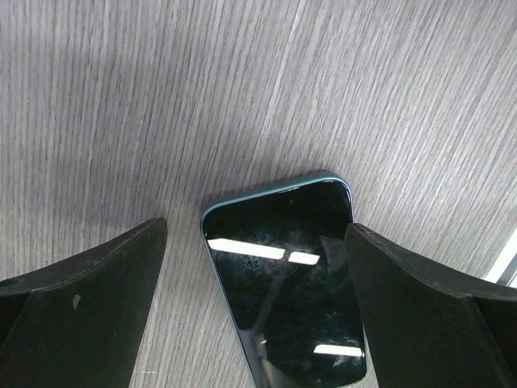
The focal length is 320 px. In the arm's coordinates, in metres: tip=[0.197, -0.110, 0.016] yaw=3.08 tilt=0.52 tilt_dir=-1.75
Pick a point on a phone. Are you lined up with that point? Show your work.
Phone: pixel (273, 238)
Where the gripper would land: (253, 230)
Error right in the image ≈ 0.009 m
Error up in the image ≈ -0.005 m
Image right, in the arm's axes = (cos(yaw), sin(yaw)) = (cos(3.08), sin(3.08)) = (-0.998, 0.062)
Image up, in the arm's axes = (-sin(yaw), cos(yaw)) = (-0.062, -0.998)
Move = error right * image right + error up * image up = 0.009 * (-0.998, 0.062) + (-0.005) * (-0.062, -0.998) = (-0.009, 0.006) m
Target = tip + move = (0.197, -0.110) + (-0.009, 0.006) = (0.188, -0.104) m
Distance to move = sqrt((-0.009)^2 + 0.006^2) = 0.011 m
Lined up (within 0.02 m)? 0.011 < 0.02, so yes
